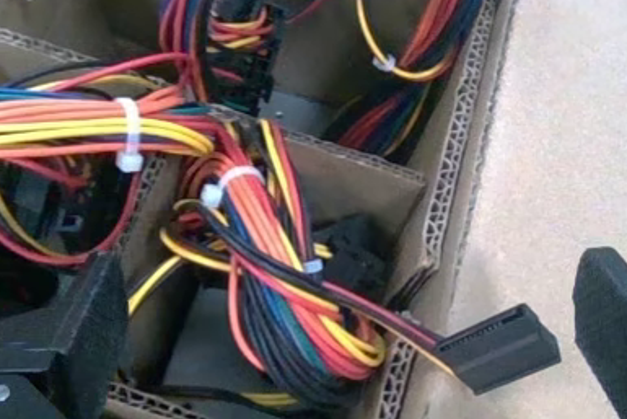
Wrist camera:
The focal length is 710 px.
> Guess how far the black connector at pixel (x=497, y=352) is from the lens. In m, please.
About 0.16 m
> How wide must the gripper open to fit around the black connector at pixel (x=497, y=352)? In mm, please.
About 23 mm
